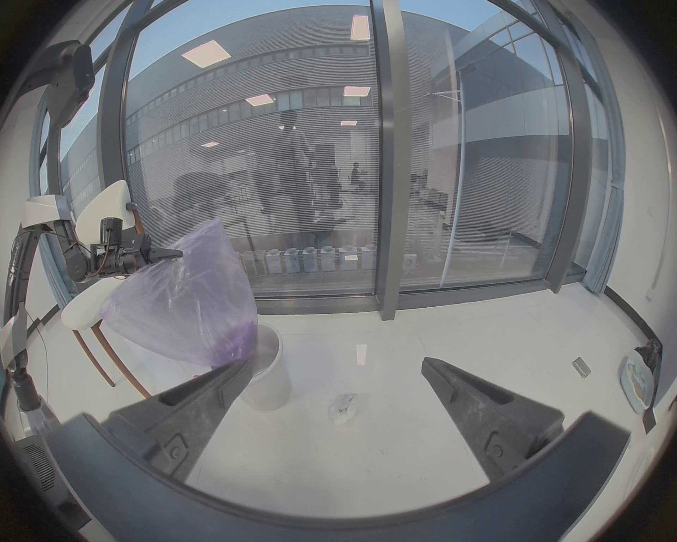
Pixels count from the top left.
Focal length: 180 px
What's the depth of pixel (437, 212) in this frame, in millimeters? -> The camera is 814 mm from pixel (437, 212).
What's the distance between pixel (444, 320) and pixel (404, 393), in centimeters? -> That's roughly 49.3 cm.
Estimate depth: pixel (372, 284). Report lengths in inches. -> Roughly 38.6 in from the viewpoint.
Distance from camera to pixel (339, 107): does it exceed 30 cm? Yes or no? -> Yes
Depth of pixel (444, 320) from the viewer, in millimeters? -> Close to 872 mm.
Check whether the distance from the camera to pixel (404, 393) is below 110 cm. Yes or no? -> Yes
